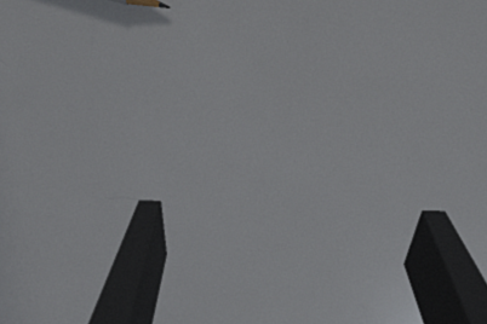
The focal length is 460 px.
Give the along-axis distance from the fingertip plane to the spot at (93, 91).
11 centimeters
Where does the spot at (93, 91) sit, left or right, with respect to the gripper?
left
